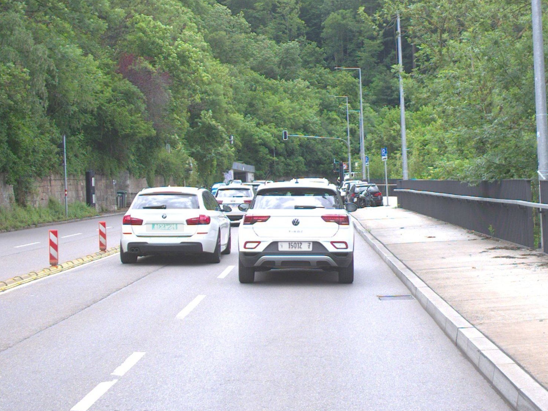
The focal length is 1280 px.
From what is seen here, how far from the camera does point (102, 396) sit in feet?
30.9

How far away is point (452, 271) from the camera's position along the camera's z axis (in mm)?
20005

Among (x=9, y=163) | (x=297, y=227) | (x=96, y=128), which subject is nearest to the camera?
(x=297, y=227)

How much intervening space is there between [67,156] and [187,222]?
104 feet

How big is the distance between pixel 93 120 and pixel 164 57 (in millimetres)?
8294

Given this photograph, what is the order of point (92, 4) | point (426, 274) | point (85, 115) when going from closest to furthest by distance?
point (426, 274), point (92, 4), point (85, 115)

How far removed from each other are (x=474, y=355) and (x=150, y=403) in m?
3.58

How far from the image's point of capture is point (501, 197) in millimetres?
28892

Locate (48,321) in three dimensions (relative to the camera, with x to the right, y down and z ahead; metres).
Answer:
(-2.55, 1.29, 14.47)

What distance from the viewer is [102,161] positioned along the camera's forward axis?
221ft

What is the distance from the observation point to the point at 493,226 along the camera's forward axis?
3039cm

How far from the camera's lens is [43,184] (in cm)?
5267

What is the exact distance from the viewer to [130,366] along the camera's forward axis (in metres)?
10.9

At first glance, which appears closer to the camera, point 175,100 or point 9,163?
point 9,163

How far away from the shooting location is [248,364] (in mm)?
11133

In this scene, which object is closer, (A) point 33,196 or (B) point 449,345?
(B) point 449,345

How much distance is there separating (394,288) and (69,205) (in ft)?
130

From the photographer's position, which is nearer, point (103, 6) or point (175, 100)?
point (103, 6)

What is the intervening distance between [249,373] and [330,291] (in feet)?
26.1

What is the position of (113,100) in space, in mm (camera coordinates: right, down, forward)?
(-8270, -5357, 65850)

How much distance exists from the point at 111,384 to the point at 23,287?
30.2ft

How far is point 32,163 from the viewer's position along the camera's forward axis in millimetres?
48314

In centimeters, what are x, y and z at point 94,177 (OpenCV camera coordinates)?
(-920, -144, 6560)
